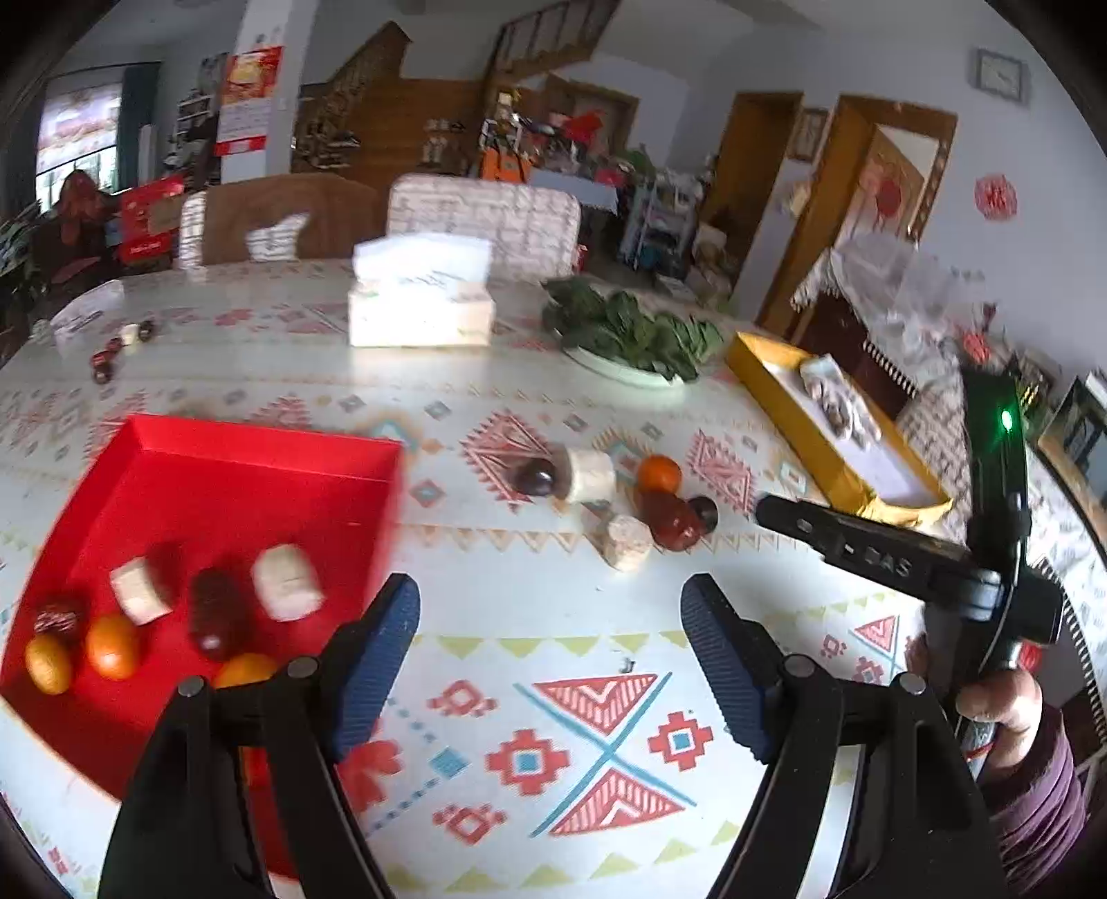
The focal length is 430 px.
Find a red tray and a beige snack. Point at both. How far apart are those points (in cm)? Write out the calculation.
Red tray: at (186, 494), depth ≈ 20.4 cm
Beige snack: at (586, 472), depth ≈ 26.7 cm
Offset in the image plane ≈ 26.4 cm
Depth offset = 26.7 − 20.4 = 6.3 cm
Distance = √(offset in the image plane² + depth offset²) = √(26.4² + 6.3²) = 27.1 cm
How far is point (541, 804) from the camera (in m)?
0.144
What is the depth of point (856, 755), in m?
0.169
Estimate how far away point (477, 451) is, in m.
0.302
